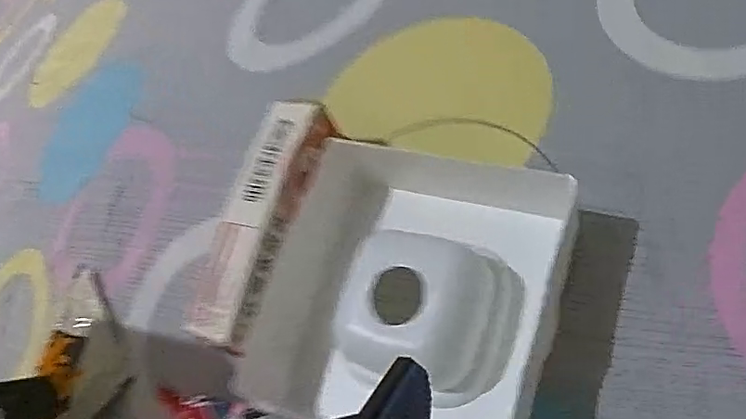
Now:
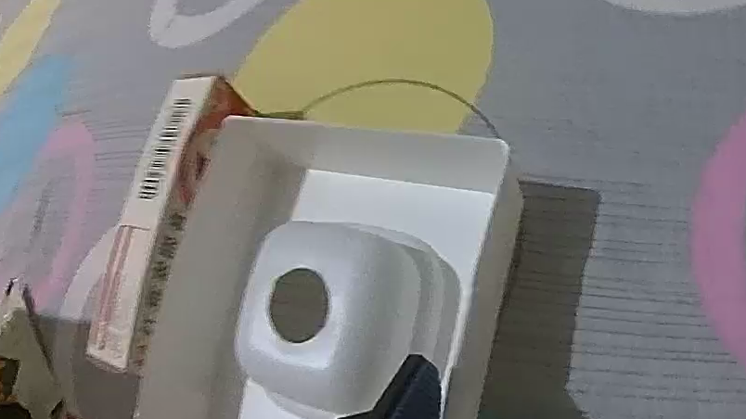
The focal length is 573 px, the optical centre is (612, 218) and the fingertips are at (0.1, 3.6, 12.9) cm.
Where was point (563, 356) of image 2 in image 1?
[607, 347]
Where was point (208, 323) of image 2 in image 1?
[298, 310]
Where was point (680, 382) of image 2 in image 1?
[698, 370]
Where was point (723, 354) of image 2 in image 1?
[732, 350]
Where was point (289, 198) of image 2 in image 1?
[376, 211]
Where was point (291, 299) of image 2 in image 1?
[391, 292]
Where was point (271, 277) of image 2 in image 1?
[372, 273]
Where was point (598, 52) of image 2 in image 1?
[639, 108]
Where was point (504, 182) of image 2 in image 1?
[571, 210]
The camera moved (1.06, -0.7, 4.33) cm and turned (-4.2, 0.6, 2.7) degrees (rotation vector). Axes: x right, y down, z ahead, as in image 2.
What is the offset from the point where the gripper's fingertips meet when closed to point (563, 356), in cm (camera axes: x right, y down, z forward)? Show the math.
In image 1: (607, 347)
Lens distortion: small
Without the rotation = (607, 347) rotated by (4.2, -0.6, -2.7) degrees = (606, 304)
Shift in y = 304 - 356 = -52 px
Pixels from centre = 304 - 218 = 86 px
Depth = (focal length * move down - pixels from centre * move ahead) / shift = (573 * (-0.7) - 86 * 4.33) / (-52) = (-401.1 - 372.38) / (-52) = -773.48 / (-52) = 14.9 cm
Right of the camera = (x - centre x) * depth / focal length = (563 - 612) * 14.9 / 573 = -1.3 cm
Down from the camera = (y - centre y) * depth / focal length = (356 - 218) * 14.9 / 573 = 3.6 cm
Offset = (right, down, depth) - fingertips = (-1.3, 3.6, 14.9) - (0.1, 3.6, 12.9) = (-1.4, 0.0, 2.0) cm
Is that point where the fingertips would close? no
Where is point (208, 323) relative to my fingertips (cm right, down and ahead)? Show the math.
In image 1: (298, 310)
Lens distortion: too large to triangulate
Depth ≈ 15.2 cm
Right of the camera ≈ -13.3 cm
Down from the camera ≈ 3.5 cm
Offset = (right, down, depth) - fingertips = (-13.3, 3.5, 15.2) - (0.1, 3.6, 12.9) = (-13.4, -0.1, 2.3) cm
Is that point where the fingertips would close? no
